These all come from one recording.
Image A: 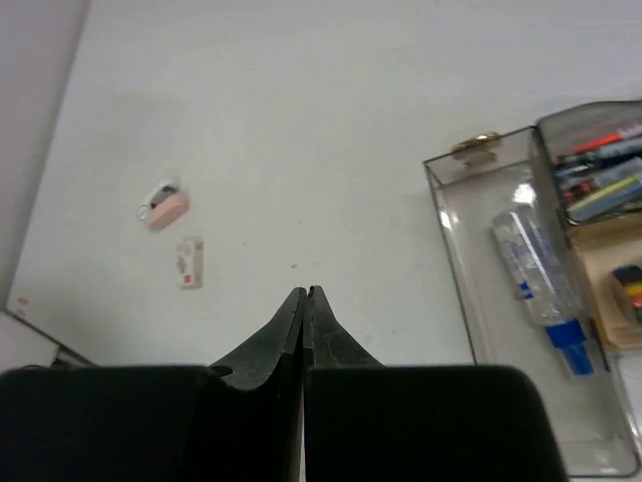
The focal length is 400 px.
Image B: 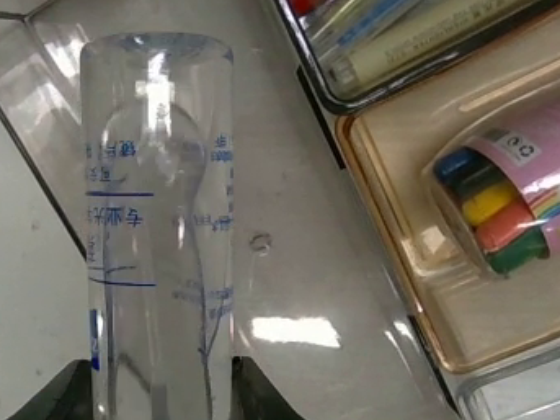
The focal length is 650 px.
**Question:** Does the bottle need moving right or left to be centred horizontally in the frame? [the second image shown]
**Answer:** right

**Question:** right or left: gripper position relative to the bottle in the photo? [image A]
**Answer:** left

